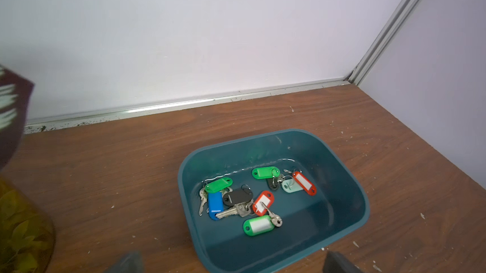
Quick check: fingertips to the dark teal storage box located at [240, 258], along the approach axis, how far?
10.1 cm

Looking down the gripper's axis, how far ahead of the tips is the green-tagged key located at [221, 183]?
18.8 cm

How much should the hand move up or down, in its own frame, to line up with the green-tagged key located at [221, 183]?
10.1 cm down

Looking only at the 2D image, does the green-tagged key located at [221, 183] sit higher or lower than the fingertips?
higher

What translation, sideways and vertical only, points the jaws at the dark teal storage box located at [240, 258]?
1.6 cm to the right, then 15.1 cm down

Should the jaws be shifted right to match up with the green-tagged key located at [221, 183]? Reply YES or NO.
NO

